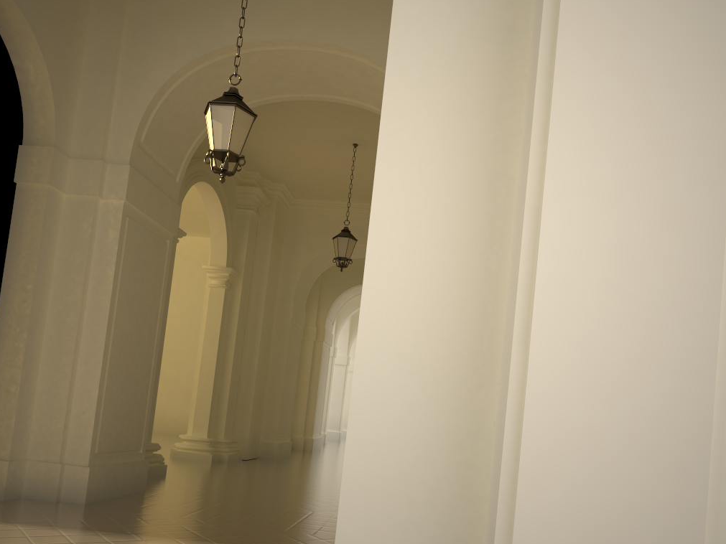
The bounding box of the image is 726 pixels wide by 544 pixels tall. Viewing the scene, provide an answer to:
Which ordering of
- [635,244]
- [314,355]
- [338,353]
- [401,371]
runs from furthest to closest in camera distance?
1. [338,353]
2. [314,355]
3. [401,371]
4. [635,244]

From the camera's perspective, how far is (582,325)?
194 cm

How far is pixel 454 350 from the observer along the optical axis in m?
2.36

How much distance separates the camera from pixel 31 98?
7532 millimetres

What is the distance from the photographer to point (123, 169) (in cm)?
775

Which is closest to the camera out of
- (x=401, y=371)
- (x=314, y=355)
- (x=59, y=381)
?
(x=401, y=371)

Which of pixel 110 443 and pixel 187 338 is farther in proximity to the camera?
pixel 187 338

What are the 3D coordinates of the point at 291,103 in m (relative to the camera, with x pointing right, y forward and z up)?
(-1.24, 11.55, 2.88)

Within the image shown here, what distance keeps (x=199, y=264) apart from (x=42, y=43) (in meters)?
14.3

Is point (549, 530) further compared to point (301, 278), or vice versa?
point (301, 278)

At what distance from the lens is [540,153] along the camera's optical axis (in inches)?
83.5

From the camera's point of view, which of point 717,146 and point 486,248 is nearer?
point 717,146

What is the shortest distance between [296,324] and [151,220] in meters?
8.39

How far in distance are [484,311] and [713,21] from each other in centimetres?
115

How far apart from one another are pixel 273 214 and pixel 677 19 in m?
13.8

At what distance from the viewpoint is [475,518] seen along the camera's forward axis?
2.20 metres

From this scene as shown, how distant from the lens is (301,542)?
19.8 feet

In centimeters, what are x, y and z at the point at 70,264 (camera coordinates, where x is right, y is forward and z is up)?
(-342, 748, 8)

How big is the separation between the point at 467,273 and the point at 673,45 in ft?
3.17

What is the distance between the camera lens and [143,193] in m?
8.10

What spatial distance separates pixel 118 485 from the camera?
7.58 m

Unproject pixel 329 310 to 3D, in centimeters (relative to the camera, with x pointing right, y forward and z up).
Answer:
(-109, 2045, -125)

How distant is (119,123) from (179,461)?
732cm
